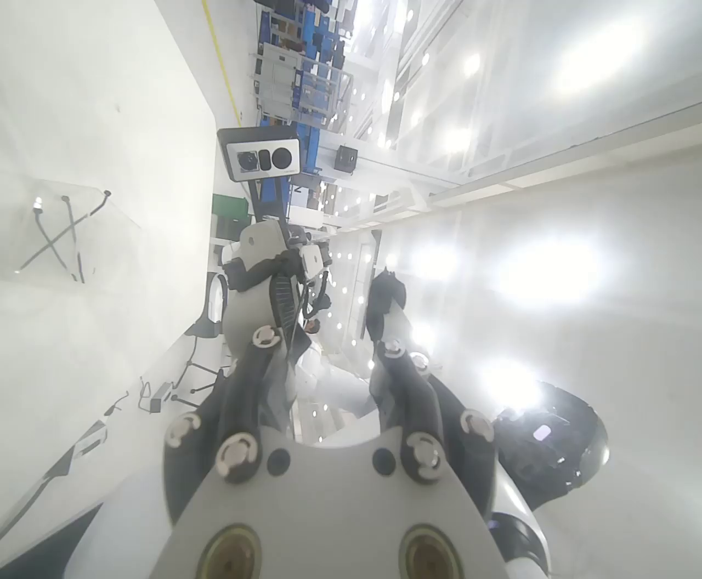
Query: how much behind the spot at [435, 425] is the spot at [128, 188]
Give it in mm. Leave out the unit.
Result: 283
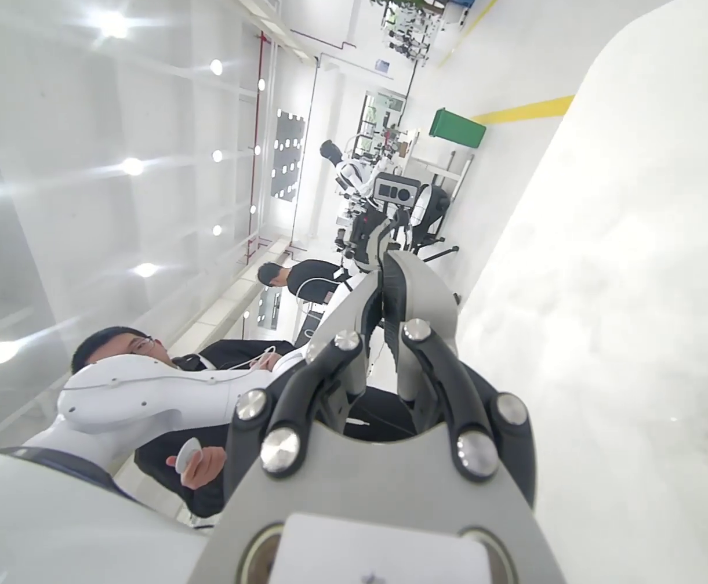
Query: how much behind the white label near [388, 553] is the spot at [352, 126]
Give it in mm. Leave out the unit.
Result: 6369
